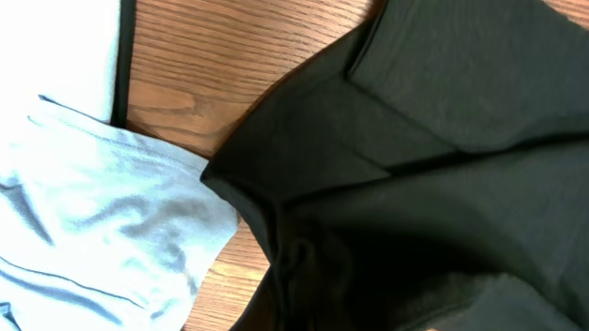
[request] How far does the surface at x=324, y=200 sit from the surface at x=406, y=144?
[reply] 7.1 cm.
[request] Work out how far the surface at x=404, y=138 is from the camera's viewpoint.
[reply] 21.5 cm.
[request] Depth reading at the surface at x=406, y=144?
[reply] 21.6 cm.
